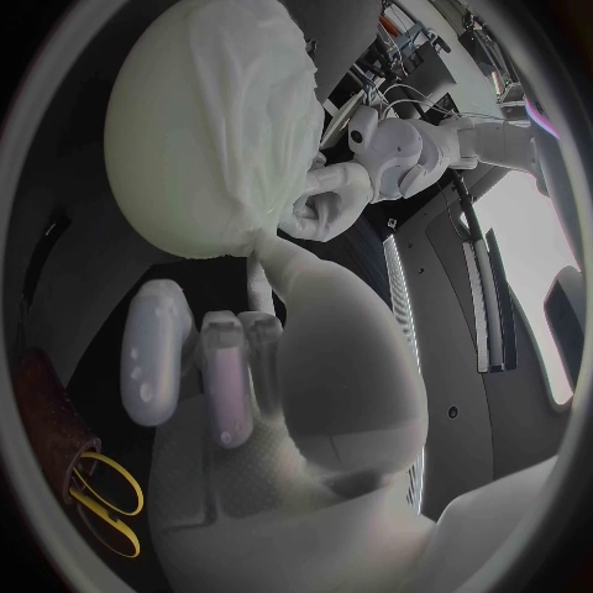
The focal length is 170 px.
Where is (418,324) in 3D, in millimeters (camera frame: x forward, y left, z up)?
(1400, -1285, -228)

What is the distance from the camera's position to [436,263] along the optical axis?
145.8cm

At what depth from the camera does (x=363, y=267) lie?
1.549 meters

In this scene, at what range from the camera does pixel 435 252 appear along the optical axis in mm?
1528

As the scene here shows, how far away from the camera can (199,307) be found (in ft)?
1.743

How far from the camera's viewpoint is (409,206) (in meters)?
2.145

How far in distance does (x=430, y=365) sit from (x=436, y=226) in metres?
1.494

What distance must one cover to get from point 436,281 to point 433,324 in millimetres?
429

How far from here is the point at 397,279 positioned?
195.7 cm

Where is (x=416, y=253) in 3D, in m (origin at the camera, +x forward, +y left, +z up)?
(1.818, -1.659, 0.452)

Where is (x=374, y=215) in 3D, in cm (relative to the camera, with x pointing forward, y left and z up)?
(242.1, -136.6, 106.5)

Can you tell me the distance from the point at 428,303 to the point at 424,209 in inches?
55.45

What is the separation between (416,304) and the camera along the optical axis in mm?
1516

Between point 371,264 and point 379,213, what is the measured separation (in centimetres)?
119.5

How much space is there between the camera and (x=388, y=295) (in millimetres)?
1816

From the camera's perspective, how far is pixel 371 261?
1770 mm
